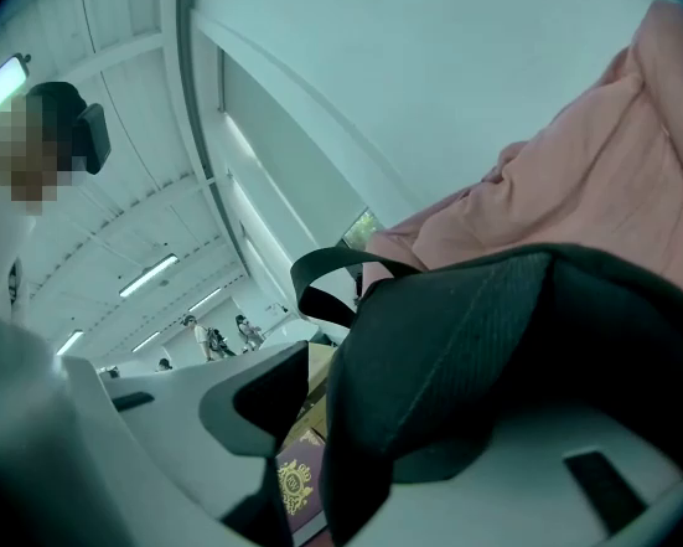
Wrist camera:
The depth of the spot at 298,185 is 97.5 centimeters.
The depth of the spot at 223,155 is 116.7 centimeters.
The depth of the spot at 196,299 is 410.5 centimeters.
The depth of the spot at 186,294 is 404.0 centimeters.
The depth of the spot at 365,107 is 27.0 centimeters.
The depth of the spot at 341,128 is 32.9 centimeters.
